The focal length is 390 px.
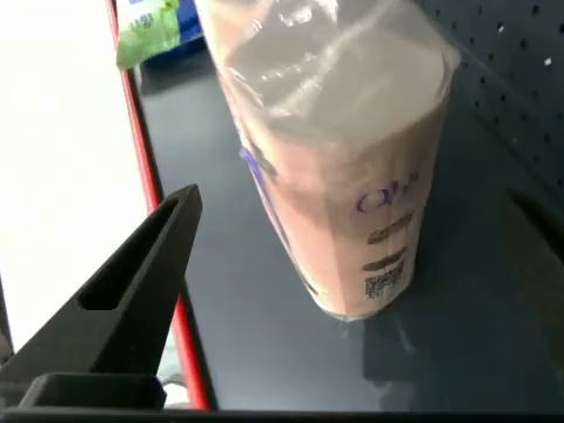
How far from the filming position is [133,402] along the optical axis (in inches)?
2.57

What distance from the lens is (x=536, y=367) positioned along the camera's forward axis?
0.737 ft

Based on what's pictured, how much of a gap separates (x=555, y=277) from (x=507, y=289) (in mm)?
189

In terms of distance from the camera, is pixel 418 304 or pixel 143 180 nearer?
pixel 418 304

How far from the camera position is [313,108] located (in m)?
0.116

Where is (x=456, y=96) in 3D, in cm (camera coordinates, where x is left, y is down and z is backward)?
(-16.6, -10.8, -34.9)

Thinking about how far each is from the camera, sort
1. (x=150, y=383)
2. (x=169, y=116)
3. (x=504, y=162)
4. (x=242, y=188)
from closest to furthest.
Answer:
(x=150, y=383) → (x=504, y=162) → (x=242, y=188) → (x=169, y=116)

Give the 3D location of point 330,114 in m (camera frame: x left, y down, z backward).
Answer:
(-0.015, -0.029, -0.114)

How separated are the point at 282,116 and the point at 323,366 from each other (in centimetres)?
19.7

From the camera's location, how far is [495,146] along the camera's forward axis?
0.311 meters

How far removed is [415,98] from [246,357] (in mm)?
225

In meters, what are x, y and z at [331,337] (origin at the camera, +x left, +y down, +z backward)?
(-0.036, 0.089, -0.269)

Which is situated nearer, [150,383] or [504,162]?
[150,383]

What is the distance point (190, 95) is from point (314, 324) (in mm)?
298

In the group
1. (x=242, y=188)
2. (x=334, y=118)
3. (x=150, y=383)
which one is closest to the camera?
(x=150, y=383)

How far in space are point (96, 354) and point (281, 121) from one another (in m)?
0.078

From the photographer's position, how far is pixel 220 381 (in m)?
0.273

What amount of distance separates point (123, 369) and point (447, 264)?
243 mm

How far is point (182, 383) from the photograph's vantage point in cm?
27.9

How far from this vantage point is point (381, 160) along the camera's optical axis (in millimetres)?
119

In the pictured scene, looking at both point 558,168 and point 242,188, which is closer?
point 558,168

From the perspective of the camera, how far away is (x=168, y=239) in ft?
0.341

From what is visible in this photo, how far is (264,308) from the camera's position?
0.961 feet
